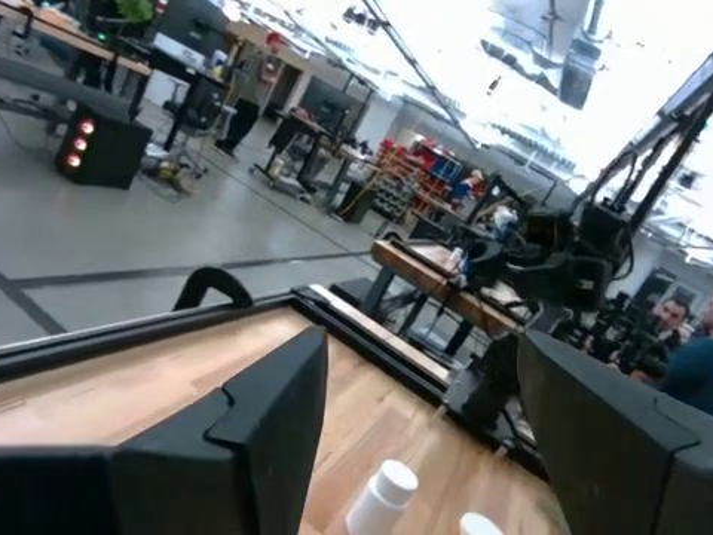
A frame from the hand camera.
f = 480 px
depth from camera for the surface at (57, 428)

0.40m or so.

The surface at (321, 110) and the surface at (57, 260): distance?

About 3.65m.

Does the surface at (181, 391) appear deeper in the image than the surface at (321, 110)? Reply YES or NO.

NO

Between the surface at (36, 234) and the surface at (181, 391), how far is it?

It's about 2.72m.

How far away does the surface at (235, 109) sit from the point where this was shot?

I'd estimate 5.27m.

Report the depth value at the surface at (190, 31).

That's 4.18m.

